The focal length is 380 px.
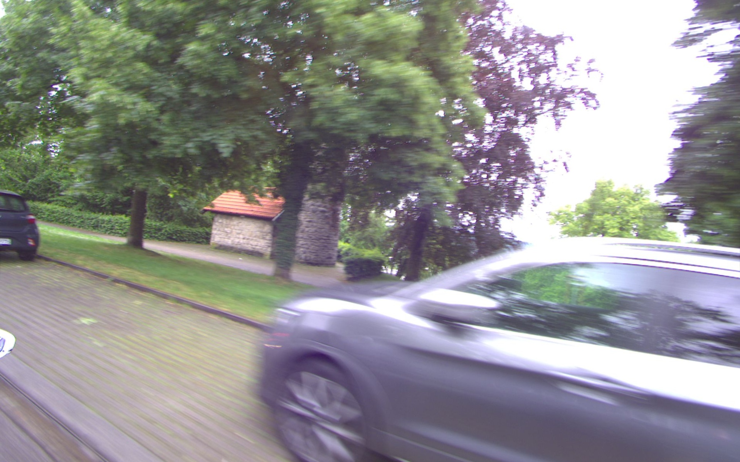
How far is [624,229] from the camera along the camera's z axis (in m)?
43.6

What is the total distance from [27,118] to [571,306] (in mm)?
13365

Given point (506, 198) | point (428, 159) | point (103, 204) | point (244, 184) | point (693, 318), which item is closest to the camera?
point (693, 318)

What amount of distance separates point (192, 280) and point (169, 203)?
79.7 feet

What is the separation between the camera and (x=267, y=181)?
14.3m

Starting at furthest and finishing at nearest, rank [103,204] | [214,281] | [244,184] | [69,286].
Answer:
[103,204] → [244,184] → [214,281] → [69,286]

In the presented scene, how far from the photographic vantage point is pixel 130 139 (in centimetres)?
738

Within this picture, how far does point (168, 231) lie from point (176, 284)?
71.1ft

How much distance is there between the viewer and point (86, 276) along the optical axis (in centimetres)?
766

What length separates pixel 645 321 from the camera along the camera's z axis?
169cm

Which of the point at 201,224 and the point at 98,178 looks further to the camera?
the point at 201,224

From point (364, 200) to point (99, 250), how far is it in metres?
8.64

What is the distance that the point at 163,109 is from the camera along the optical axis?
7361 mm

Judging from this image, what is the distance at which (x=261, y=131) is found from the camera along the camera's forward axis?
7.78 metres

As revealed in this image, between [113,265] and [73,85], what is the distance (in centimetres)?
407

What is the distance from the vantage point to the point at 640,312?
178 centimetres

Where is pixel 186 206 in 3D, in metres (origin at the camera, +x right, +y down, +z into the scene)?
(-12.69, -2.27, 26.04)

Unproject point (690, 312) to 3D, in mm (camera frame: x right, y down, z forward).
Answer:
(1451, 309, 1731)

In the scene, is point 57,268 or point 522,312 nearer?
point 522,312

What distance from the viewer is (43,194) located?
34.2 metres

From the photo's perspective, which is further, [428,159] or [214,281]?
[428,159]

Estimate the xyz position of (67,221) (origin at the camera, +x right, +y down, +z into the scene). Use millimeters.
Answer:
(-22892, -1433, 28581)

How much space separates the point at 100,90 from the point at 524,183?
1883cm
